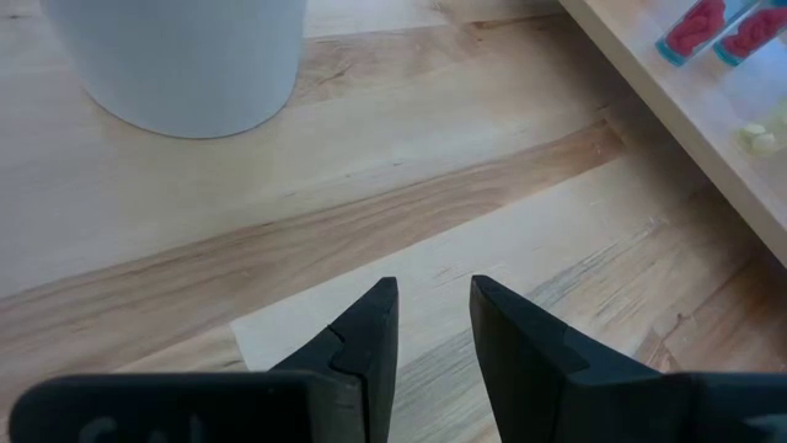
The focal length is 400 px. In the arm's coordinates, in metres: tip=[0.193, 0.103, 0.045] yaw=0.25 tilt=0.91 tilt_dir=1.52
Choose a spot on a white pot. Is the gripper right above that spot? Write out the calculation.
White pot: at (186, 55)
Going straight down, the gripper lands at: (375, 337)
Offset right in the image ≈ -0.080 m
Offset up in the image ≈ 0.073 m
Image right, in the arm's axes = (cos(yaw), sin(yaw)) = (cos(0.25), sin(0.25)) = (0.969, 0.247)
Image up, in the arm's axes = (-sin(yaw), cos(yaw)) = (-0.247, 0.969)
Move = offset right × image right + offset up × image up = -0.080 × (0.969, 0.247) + 0.073 × (-0.247, 0.969) = (-0.096, 0.051) m
Goal = tip + move = (0.193, 0.103) + (-0.096, 0.051) = (0.097, 0.154) m
Length of the move = √((-0.096)² + 0.051²) = 0.109 m
Lined up (within 0.02 m)? 0.109 ≥ 0.02, so no
